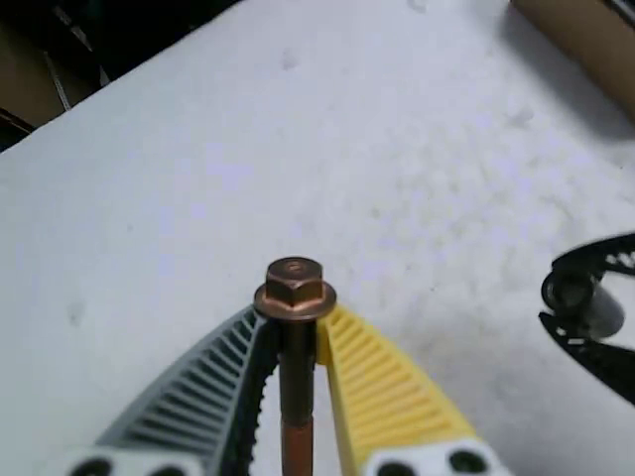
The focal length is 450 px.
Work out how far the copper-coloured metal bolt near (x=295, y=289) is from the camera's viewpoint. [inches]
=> 4.4 inches.
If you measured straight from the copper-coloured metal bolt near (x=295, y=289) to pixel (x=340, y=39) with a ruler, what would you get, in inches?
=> 11.4 inches.
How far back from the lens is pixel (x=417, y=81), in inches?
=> 12.4 inches.
